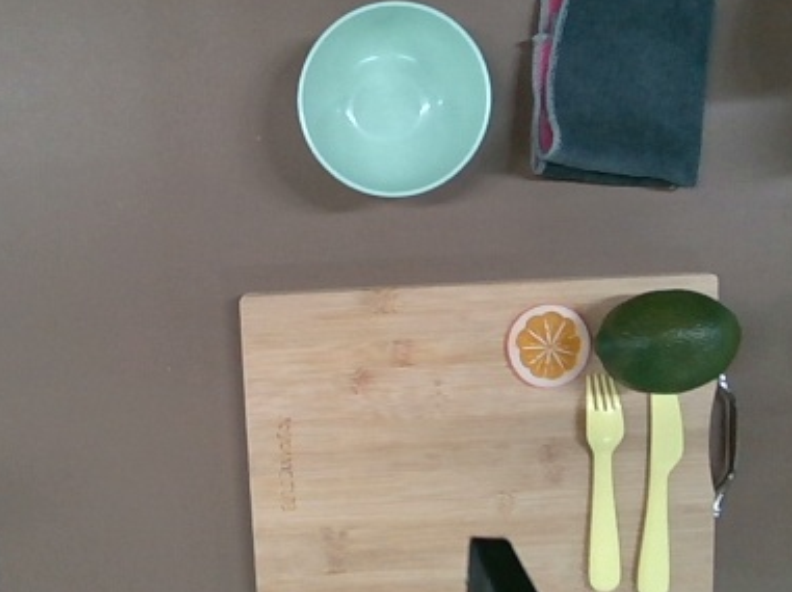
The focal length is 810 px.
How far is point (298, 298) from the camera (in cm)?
55.5
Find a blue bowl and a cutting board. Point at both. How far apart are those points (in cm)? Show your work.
Blue bowl: pixel (396, 79), depth: about 53.5 cm
Cutting board: pixel (400, 443), depth: about 56.5 cm
Offset across the image: about 24.9 cm
Depth offset = 56.5 - 53.5 = 3.0 cm
Straight-line distance = sqrt(offset across the image^2 + depth offset^2) = sqrt(24.9^2 + 3.0^2) = 25.1 cm
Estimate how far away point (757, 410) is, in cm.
57.2
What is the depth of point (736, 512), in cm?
58.0
